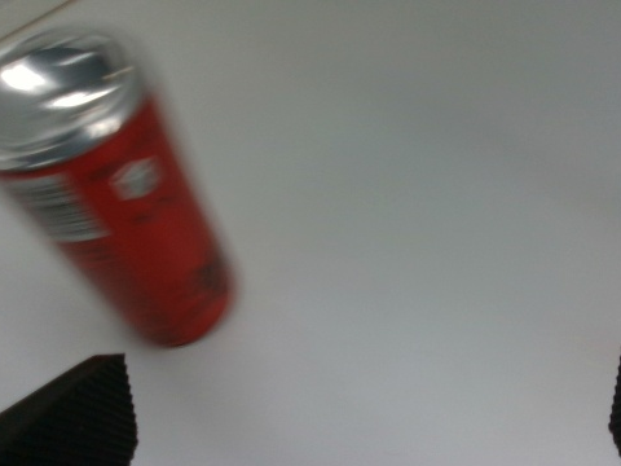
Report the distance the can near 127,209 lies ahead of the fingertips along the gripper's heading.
9.7 cm
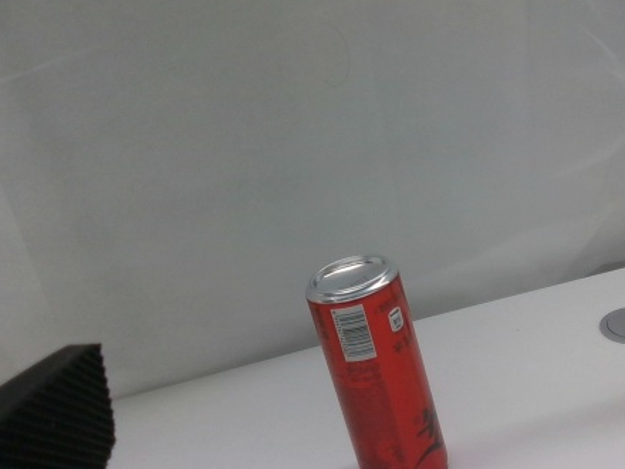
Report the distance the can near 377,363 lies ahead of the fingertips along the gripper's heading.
19.7 cm
